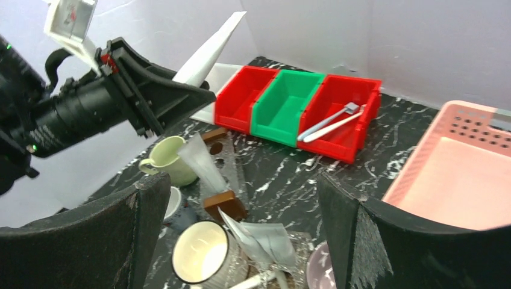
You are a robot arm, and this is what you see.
Q: How far laterally do the gripper fingers have to travel to be aligned with the small brown block at (224, 201)? Measure in m. Roughly is fine. Return JSON. Positive means left.
A: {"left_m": 0.05}
Q: How far forward, along the gripper's axis, is the small brown block at (224, 201) from the tips of the jaws? Measure in m. Roughly is fine. Return JSON.
A: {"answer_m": 0.14}
Q: Is the white toothbrush at (313, 136) left or right of the gripper, and by how much? Measure in m. Roughly is fine. Return JSON. Use signs: + is left.
A: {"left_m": -0.12}
Q: What distance along the pointing axis separates the jaws from the white toothbrush at (313, 136)? Measure in m. Roughly is fine. Return JSON.
A: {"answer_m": 0.27}
